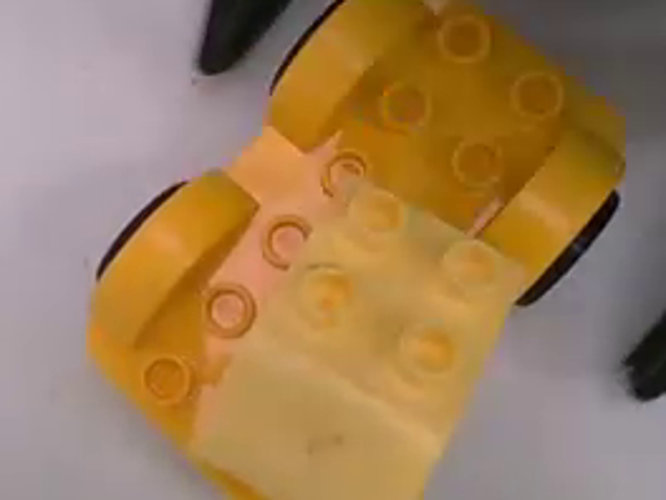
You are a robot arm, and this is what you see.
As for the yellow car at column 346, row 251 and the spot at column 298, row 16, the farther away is the spot at column 298, row 16.
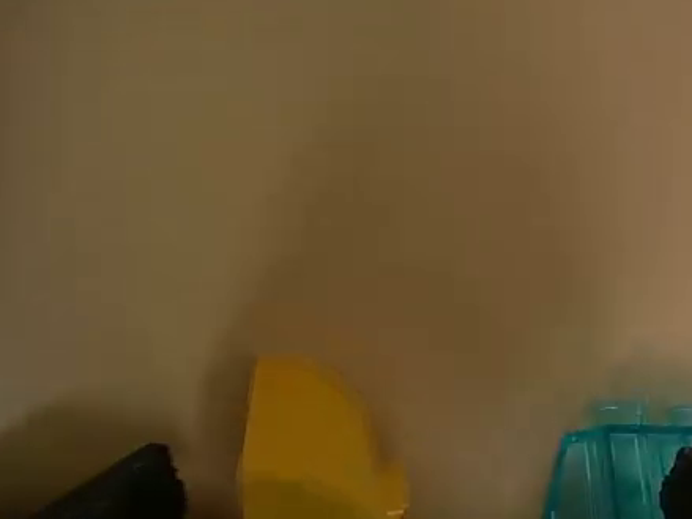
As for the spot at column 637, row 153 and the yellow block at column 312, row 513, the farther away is the spot at column 637, row 153.
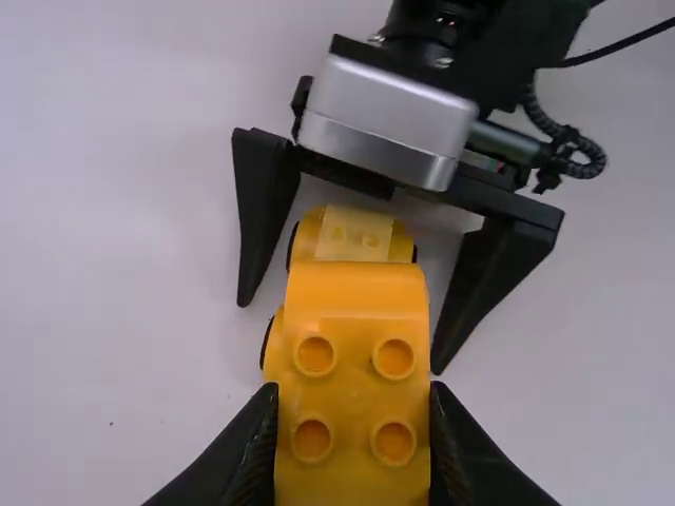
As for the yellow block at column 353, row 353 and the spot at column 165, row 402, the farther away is the spot at column 165, row 402.
